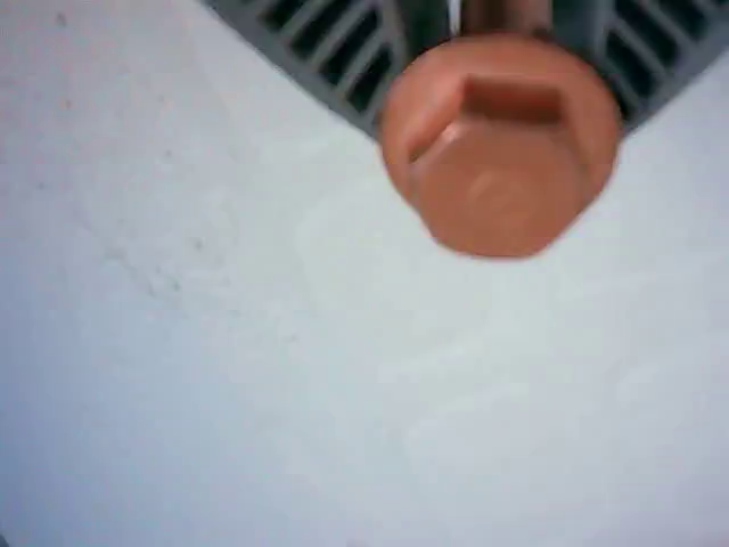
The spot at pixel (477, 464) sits 10.3 inches from the camera.
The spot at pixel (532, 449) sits 10.7 inches from the camera.
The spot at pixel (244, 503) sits 9.1 inches from the camera.
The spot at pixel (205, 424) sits 9.5 inches from the camera.
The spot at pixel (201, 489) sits 9.0 inches from the camera.
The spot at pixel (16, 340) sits 9.4 inches from the camera.
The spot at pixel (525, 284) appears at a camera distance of 12.4 inches.
